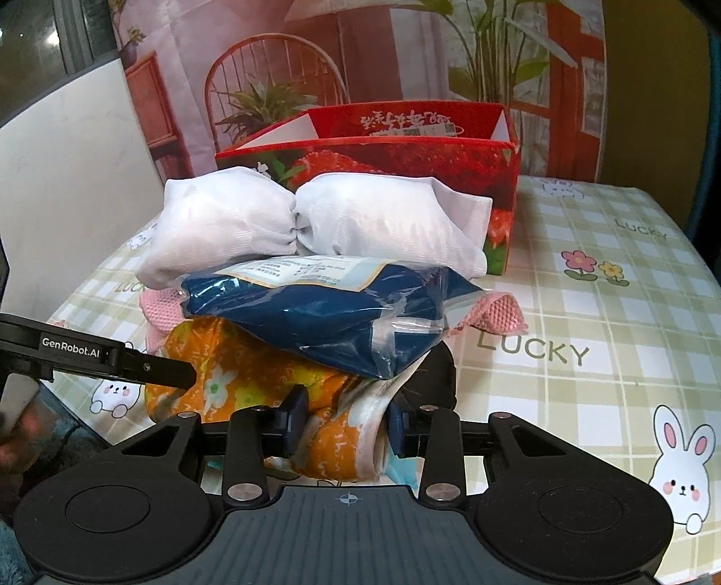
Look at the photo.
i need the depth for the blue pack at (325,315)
Around 10.7 cm
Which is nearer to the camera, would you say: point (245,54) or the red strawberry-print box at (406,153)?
The red strawberry-print box at (406,153)
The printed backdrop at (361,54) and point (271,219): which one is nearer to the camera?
Point (271,219)
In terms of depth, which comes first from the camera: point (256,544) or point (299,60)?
Point (256,544)
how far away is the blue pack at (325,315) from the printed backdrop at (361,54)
Around 63.5 cm
